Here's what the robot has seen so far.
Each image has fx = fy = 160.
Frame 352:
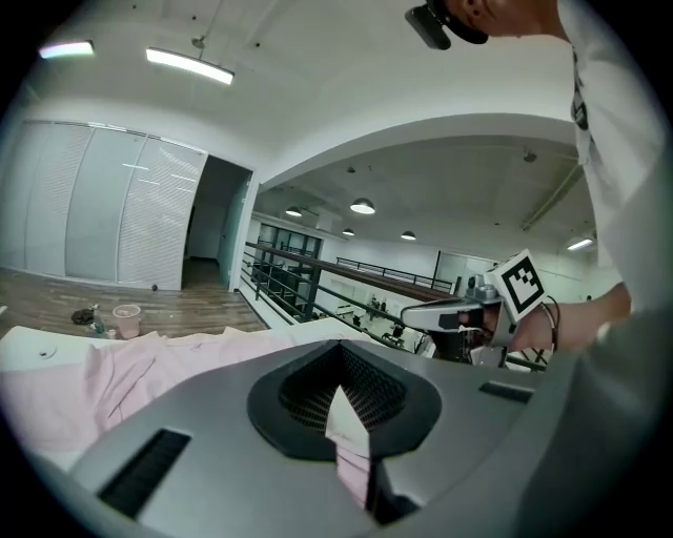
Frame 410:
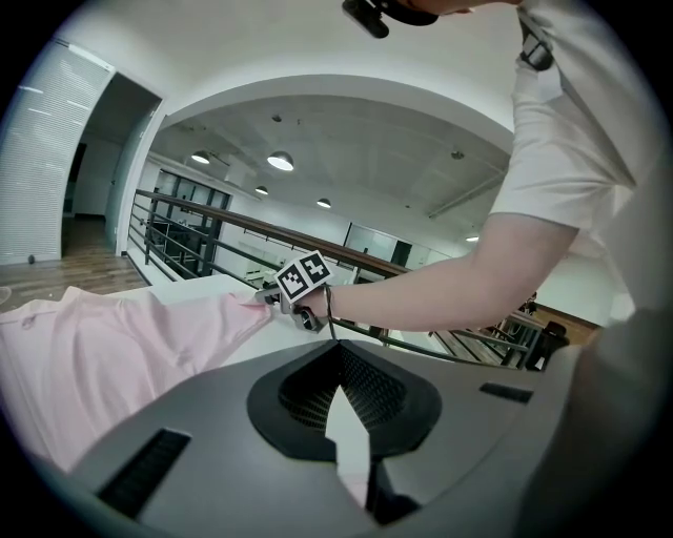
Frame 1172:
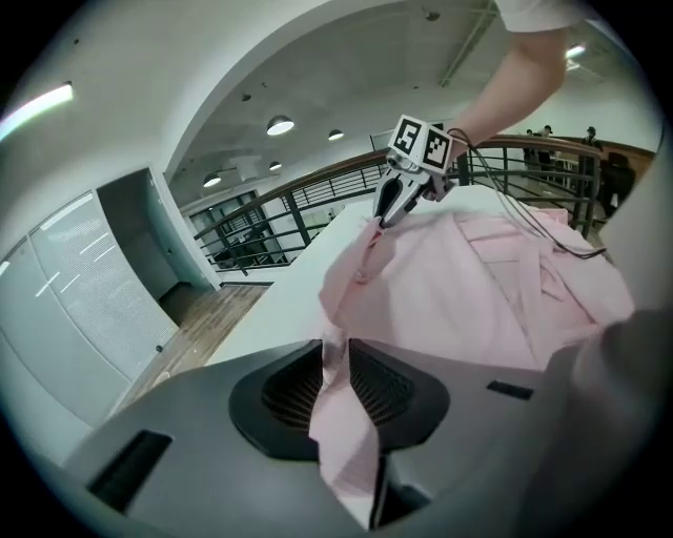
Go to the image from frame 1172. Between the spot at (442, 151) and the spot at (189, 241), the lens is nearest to the spot at (442, 151).
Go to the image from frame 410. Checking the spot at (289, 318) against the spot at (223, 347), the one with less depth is the spot at (223, 347).
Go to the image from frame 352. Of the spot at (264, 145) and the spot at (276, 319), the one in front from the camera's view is the spot at (276, 319).
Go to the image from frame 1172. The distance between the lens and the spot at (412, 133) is 0.2 m.
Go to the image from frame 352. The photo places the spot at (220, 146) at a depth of 1.9 m.
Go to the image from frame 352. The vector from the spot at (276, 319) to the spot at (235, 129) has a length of 3.2 m.
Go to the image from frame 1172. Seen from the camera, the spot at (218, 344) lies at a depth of 1.3 m.
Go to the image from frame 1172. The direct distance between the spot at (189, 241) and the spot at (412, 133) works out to 2.9 m.
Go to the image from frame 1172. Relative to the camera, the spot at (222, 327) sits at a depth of 1.5 m.
